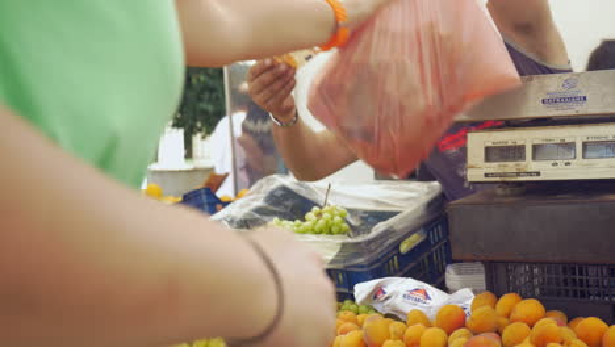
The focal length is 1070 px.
Is the blue plastic crate near 402,260 in excess of 5 m from the lens? Write 1 for yes and 0 for no.

0

Find the depth of the bunch of grapes near 318,221. Measure in meters.

3.26

Between pixel 40,45 and pixel 500,70, what's closest to the camera?

pixel 40,45

Now determine: pixel 59,183 or pixel 532,86, which is farther from the camera?

pixel 532,86

